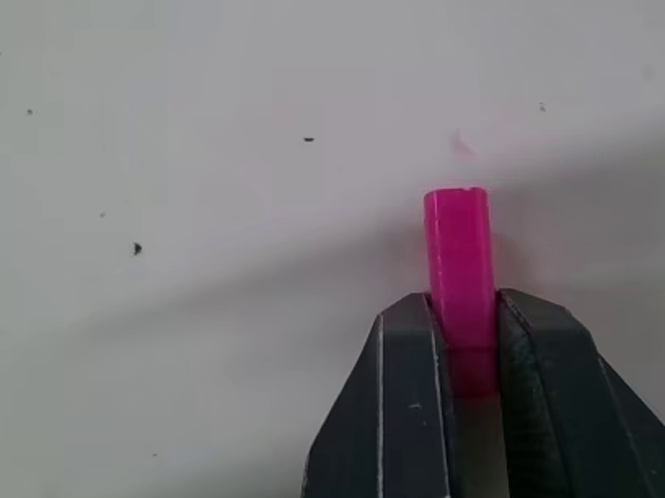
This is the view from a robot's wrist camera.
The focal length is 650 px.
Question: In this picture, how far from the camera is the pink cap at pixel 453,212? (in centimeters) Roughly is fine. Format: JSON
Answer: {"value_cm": 9}

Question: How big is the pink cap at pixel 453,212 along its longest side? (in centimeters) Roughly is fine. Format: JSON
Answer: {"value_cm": 3}

